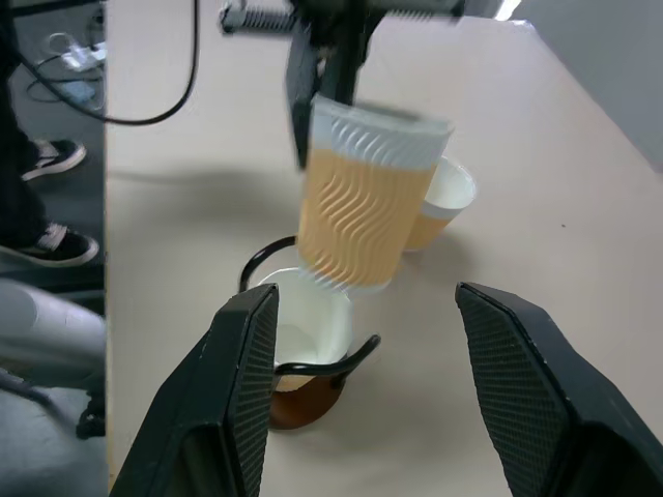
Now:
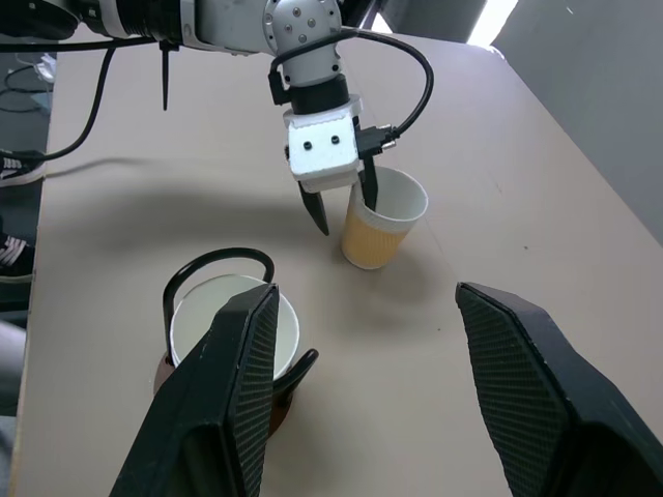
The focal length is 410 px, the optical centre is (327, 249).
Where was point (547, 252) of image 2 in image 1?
[584, 230]
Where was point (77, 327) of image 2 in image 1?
[151, 309]
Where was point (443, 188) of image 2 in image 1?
[481, 170]
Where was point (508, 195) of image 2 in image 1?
[544, 174]
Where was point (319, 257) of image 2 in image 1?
hidden
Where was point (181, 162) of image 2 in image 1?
[230, 151]
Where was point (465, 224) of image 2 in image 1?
[503, 204]
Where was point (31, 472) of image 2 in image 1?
[127, 435]
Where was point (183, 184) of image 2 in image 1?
[234, 173]
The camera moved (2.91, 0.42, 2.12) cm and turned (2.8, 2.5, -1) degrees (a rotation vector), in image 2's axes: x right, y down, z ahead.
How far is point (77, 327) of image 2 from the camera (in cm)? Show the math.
In image 1: (151, 309)
Lens distortion: small
With the camera's turn undone = (151, 309) rotated by (-2.8, -2.5, 1) degrees = (127, 328)
Parallax in x = 127 - 77 = 50 px
Pixels from centre = 127 - 327 = -200 px
Depth = (focal length · move right - pixels from centre · move ahead) / parallax = (410 · 2.91 - (-200) · 2.12) / 50 = (1193.1 - (-424)) / 50 = 1617.1 / 50 = 32.3 cm
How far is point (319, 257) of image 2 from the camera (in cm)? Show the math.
In image 1: hidden, so can't triangulate
Depth by eye ≈ 41.0 cm
